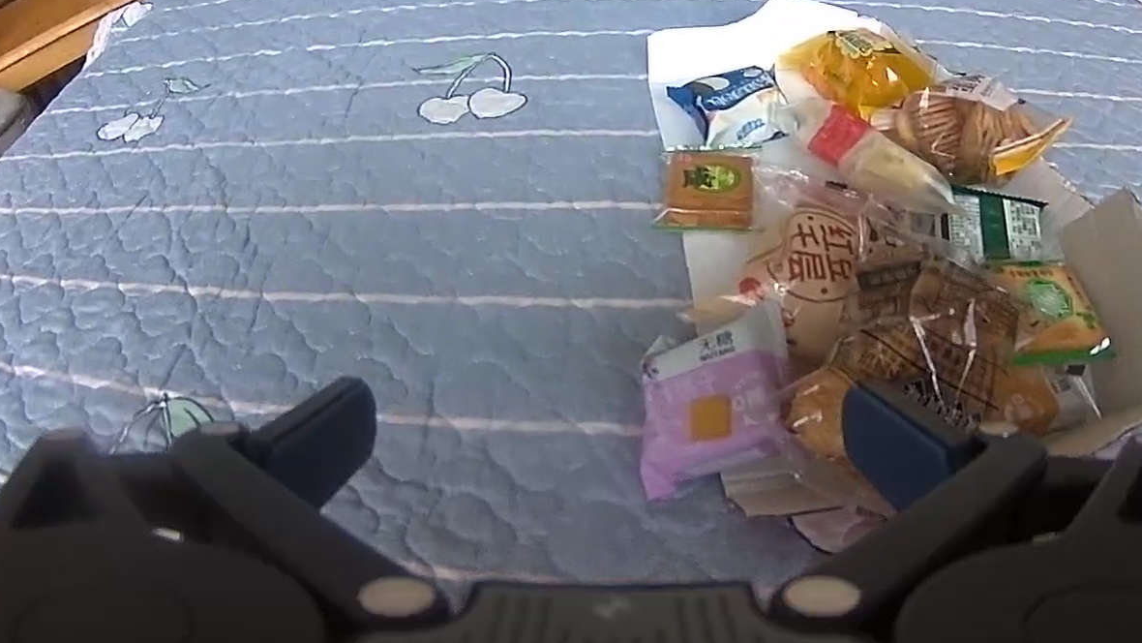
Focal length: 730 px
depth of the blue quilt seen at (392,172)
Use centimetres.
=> Roughly 39.8 centimetres.
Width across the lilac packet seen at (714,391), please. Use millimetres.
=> About 53 millimetres, judging by the image.
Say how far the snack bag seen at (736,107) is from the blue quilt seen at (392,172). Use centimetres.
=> Approximately 19.5 centimetres.
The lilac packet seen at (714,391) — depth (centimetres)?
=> I'd say 23.7 centimetres.
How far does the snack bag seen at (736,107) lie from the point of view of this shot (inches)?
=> 14.9 inches.
